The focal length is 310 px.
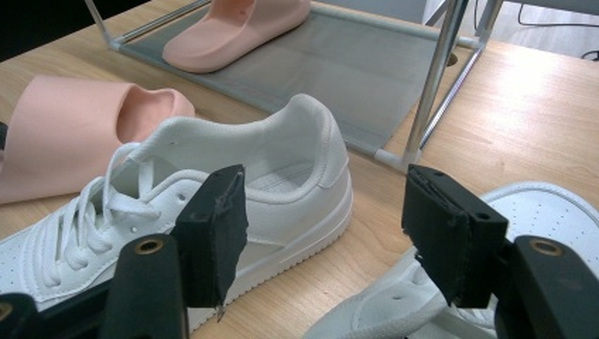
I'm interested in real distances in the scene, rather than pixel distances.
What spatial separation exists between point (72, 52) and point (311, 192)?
0.501 metres

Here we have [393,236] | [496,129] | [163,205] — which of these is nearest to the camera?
[163,205]

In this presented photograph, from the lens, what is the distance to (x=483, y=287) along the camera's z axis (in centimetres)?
7.2

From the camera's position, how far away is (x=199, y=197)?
0.080 metres

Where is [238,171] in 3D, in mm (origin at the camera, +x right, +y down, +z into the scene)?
(-19, 1, 96)

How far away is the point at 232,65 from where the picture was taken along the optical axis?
0.417 m

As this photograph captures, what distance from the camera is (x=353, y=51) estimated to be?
1.381ft

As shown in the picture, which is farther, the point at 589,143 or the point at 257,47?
the point at 257,47

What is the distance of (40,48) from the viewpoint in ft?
1.611

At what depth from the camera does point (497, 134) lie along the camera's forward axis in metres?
0.307

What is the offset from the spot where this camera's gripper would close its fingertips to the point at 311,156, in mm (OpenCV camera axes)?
(1, -16, 120)

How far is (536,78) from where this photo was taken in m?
0.364

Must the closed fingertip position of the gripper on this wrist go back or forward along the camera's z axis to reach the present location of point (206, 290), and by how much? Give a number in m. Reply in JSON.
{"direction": "back", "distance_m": 0.041}

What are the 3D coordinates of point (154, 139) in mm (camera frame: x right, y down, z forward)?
(-85, -18, 181)

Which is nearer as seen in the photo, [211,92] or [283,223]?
[283,223]

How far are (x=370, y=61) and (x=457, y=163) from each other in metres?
0.187

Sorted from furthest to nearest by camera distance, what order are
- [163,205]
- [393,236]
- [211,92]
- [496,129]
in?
[211,92] → [496,129] → [393,236] → [163,205]

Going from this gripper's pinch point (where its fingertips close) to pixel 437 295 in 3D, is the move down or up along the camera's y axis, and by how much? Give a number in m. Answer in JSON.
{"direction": "down", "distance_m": 0.040}

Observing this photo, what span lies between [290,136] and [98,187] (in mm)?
126

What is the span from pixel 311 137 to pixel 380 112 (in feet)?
0.502

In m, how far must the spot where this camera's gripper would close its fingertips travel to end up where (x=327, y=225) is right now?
0.108

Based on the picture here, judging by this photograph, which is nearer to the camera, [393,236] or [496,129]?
[393,236]

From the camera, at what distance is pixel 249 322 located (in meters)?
0.205

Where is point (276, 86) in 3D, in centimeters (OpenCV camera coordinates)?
(-2.8, -10.1, 37.8)

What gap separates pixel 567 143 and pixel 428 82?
192mm

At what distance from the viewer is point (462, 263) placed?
2.78 inches

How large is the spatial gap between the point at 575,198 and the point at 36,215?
415 millimetres
